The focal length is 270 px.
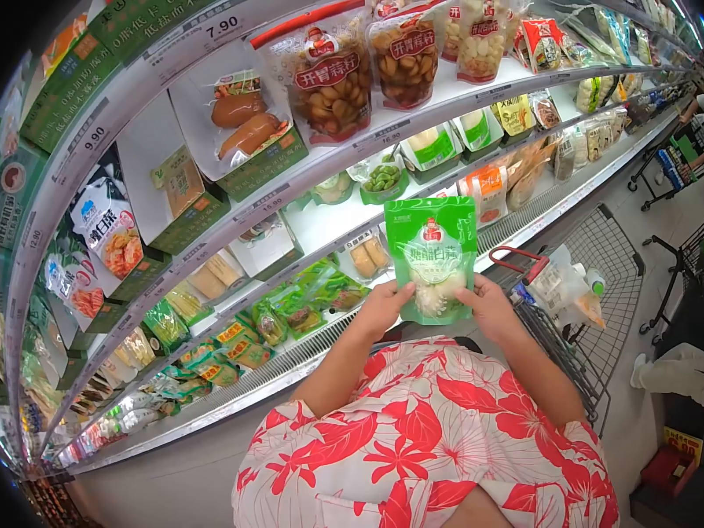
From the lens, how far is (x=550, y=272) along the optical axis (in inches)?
30.64

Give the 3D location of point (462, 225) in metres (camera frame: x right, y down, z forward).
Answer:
(0.175, -0.063, 0.405)

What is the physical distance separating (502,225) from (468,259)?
745mm

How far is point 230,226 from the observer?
0.388m

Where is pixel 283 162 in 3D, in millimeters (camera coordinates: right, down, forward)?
(-101, -147, 368)

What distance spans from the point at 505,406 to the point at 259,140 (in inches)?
19.50

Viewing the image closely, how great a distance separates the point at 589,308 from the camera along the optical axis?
0.716m

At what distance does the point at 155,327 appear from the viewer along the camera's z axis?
68.2cm

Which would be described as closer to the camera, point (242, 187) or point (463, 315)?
point (242, 187)

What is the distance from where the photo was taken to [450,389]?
293 mm

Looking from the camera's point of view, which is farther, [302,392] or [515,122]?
[515,122]

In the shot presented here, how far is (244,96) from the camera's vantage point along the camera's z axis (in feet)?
1.279

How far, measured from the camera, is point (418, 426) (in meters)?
0.219

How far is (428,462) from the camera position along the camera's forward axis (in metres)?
0.176

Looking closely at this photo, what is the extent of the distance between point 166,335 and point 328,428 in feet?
2.430

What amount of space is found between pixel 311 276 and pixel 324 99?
683 millimetres

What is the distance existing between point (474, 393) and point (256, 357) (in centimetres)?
87.8

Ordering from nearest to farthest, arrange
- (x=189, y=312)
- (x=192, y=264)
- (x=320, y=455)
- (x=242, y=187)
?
(x=320, y=455), (x=242, y=187), (x=192, y=264), (x=189, y=312)

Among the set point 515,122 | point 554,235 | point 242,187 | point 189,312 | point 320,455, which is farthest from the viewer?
point 554,235

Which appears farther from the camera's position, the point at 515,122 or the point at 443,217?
the point at 515,122

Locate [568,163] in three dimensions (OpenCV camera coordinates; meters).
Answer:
(0.999, -0.496, 0.904)

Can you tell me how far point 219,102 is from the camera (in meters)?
0.389

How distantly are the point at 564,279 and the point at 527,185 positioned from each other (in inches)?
14.81
